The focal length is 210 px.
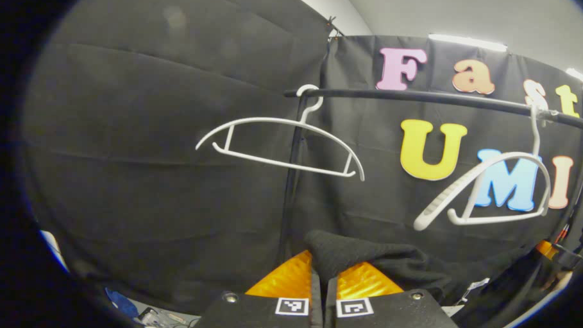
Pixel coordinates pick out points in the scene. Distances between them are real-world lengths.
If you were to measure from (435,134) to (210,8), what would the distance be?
4.194ft

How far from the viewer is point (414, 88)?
0.898 meters

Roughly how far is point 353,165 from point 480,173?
87.8cm

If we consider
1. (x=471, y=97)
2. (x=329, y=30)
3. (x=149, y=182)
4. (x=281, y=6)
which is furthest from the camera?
(x=329, y=30)

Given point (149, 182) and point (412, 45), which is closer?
point (149, 182)

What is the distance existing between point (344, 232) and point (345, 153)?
1.546ft

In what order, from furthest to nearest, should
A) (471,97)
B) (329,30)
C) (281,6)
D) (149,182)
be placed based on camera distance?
(329,30) > (281,6) > (149,182) > (471,97)

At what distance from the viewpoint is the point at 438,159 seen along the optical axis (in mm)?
804

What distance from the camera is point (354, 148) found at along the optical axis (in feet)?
3.400

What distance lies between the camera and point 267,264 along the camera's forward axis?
104.6 cm

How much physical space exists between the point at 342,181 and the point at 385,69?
0.793 metres

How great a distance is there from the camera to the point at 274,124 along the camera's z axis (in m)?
1.011

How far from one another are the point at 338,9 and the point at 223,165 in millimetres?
2352

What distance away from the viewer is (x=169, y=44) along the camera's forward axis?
0.554 meters

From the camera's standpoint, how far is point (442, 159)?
2.554 ft

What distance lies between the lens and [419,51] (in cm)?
85.7

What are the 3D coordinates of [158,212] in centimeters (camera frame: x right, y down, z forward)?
(-53.1, 22.4, 66.5)

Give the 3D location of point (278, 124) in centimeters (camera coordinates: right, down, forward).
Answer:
(-7.2, -22.4, 102.7)

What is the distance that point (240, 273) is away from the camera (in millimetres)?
946

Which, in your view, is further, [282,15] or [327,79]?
[327,79]

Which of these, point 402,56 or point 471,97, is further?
point 402,56

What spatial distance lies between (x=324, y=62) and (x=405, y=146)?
80.0 centimetres

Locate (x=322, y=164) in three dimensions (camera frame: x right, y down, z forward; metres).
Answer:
(0.170, 0.005, 1.102)
